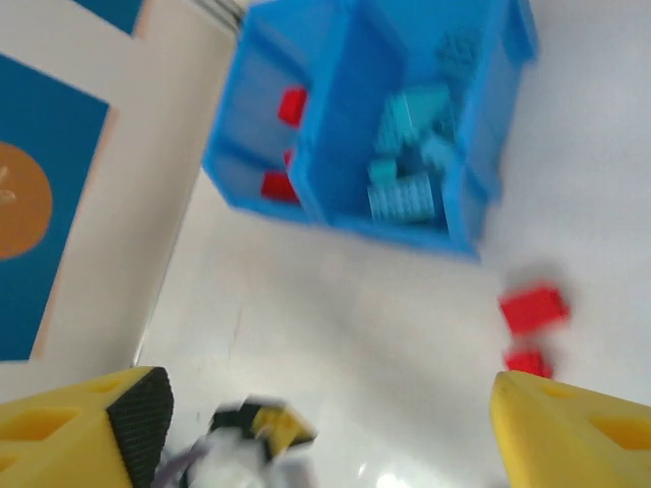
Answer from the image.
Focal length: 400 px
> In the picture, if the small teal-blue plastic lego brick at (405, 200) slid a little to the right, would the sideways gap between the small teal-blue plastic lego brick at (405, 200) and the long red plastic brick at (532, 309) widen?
no
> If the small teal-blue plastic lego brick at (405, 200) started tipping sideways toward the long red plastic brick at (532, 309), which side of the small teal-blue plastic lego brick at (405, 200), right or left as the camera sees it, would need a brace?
right
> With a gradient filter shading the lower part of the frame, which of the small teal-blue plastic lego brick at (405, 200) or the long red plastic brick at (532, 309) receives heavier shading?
the long red plastic brick
